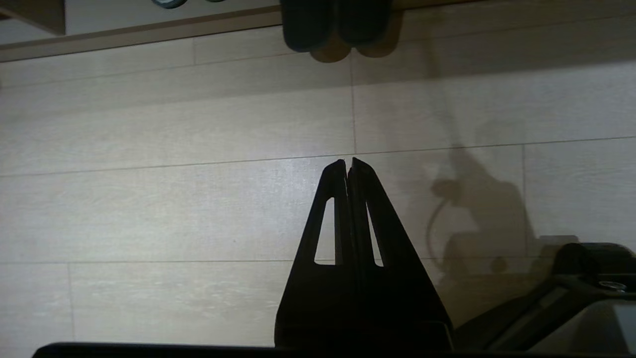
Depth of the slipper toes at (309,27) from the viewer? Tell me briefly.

20.0 inches or so.

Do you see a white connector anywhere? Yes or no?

No.

